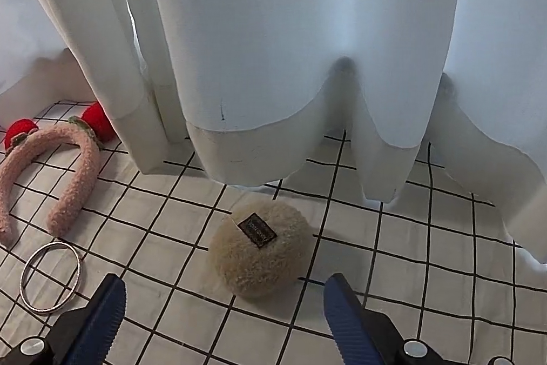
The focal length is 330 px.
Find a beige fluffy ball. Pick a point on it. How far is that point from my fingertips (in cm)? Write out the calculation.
Where the fingertips would meet: at (228, 291), depth ≈ 12.9 cm
Beige fluffy ball: at (251, 271), depth ≈ 21.6 cm
Ahead = object depth - fingertip depth = 21.6 - 12.9 = 8.7 cm
Right of the fingertips ≈ 1.6 cm
Down from the fingertips ≈ 1.1 cm
Distance = sqrt(ahead^2 + right^2 + down^2) = sqrt(8.7^2 + 1.6^2 + 1.1^2) = 8.9 cm
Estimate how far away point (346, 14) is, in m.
0.226
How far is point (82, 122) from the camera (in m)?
0.344
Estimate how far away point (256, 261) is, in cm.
21.6
